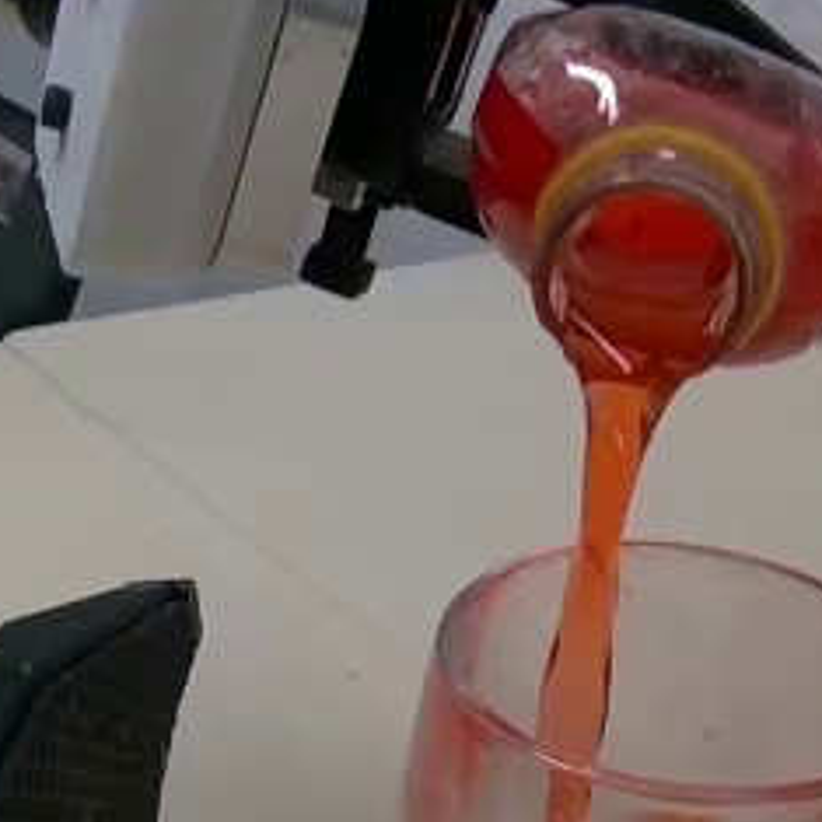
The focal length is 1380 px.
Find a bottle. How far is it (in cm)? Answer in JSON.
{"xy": [694, 201], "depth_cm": 17.5}
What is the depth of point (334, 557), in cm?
53.4
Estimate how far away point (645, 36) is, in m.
0.179
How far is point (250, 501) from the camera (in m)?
0.573
